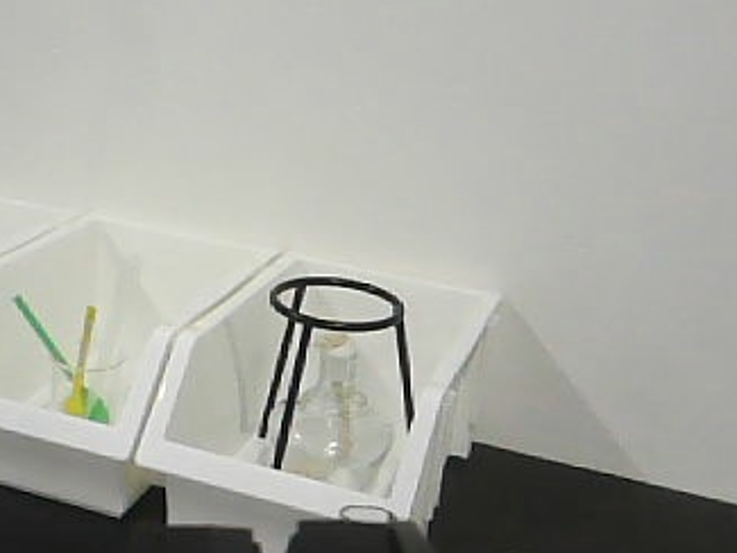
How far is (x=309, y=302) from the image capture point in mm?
700

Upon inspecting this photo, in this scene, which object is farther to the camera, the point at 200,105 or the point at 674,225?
the point at 200,105

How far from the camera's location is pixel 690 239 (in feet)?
2.369

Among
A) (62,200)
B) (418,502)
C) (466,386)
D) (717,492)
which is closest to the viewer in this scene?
(418,502)

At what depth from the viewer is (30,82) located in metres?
0.815

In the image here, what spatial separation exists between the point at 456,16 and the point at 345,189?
136mm

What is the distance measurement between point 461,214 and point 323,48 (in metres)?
0.144

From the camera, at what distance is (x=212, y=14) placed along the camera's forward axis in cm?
76.3

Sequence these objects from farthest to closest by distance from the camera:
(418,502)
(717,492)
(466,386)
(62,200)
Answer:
(62,200), (717,492), (466,386), (418,502)

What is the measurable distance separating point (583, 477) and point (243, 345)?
0.251m

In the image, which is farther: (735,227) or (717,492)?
(717,492)

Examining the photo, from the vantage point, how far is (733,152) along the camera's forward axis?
2.300 ft

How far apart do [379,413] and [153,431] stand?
6.10 inches

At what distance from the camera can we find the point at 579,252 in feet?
2.436

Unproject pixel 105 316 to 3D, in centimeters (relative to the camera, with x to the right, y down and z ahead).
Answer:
(-19.7, 3.0, 82.4)

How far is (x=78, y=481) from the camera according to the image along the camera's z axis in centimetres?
63.8

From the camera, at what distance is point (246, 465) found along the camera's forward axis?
588mm

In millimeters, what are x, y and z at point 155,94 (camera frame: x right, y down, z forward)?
(-152, -130, 791)

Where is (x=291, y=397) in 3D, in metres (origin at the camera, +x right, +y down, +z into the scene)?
(-0.044, 0.069, 0.635)

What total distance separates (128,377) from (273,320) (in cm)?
13.8

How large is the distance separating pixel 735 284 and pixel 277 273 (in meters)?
0.289

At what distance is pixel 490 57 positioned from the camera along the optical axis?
0.723 meters

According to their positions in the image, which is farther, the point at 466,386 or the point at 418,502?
the point at 466,386
